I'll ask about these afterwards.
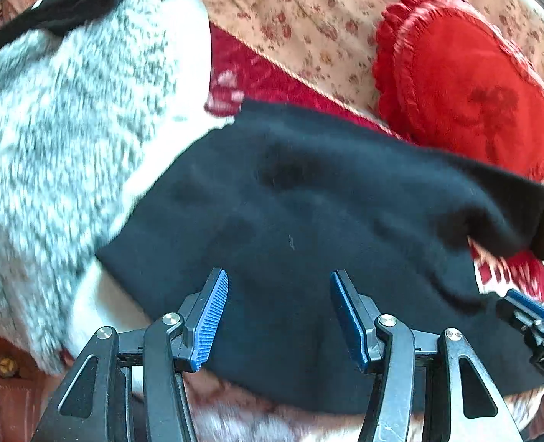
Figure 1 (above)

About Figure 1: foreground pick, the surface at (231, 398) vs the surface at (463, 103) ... the surface at (231, 398)
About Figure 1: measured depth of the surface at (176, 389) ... 0.05 m
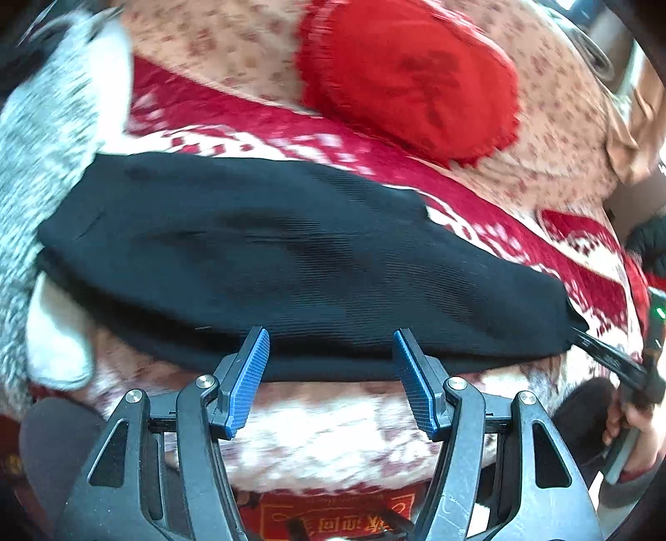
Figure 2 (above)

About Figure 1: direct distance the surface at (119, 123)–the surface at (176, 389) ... 0.19 m
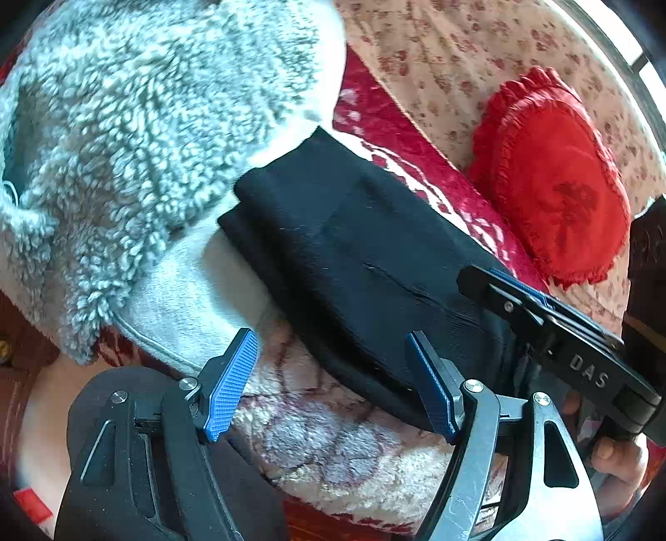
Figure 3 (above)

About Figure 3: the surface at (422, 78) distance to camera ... 0.35 m
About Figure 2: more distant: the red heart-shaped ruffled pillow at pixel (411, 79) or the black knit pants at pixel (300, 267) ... the red heart-shaped ruffled pillow
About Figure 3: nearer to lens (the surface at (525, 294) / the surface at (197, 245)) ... the surface at (525, 294)
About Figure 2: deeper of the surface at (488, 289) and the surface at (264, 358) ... the surface at (488, 289)
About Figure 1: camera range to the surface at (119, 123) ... 0.15 m
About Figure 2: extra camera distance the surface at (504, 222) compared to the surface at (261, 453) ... 0.19 m
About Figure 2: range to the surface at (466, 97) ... 0.29 m
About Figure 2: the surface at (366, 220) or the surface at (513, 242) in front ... the surface at (366, 220)
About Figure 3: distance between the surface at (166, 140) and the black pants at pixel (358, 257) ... 0.13 m
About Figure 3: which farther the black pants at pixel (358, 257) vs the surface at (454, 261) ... the surface at (454, 261)
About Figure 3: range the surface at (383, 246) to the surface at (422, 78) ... 0.41 m
